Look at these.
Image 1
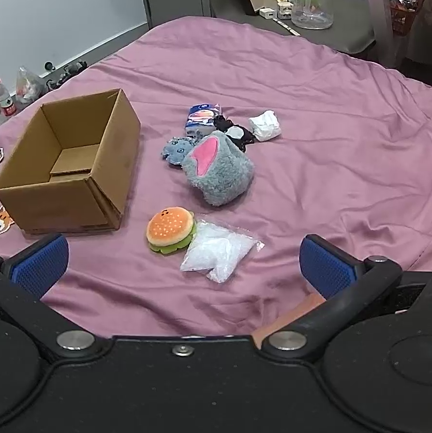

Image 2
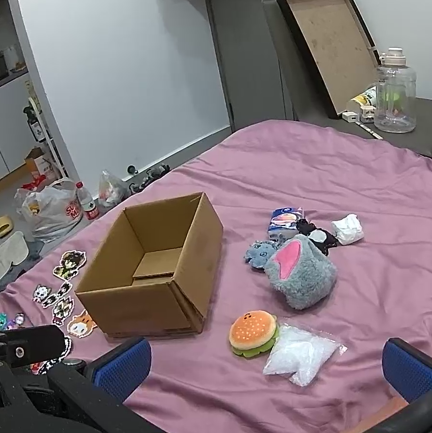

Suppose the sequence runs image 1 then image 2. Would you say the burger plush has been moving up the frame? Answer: no
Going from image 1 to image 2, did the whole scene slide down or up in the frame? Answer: down
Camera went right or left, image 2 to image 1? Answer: right
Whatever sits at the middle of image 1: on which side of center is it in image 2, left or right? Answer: right
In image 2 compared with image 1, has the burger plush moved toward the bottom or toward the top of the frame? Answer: toward the bottom
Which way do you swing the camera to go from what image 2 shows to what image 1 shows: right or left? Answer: right
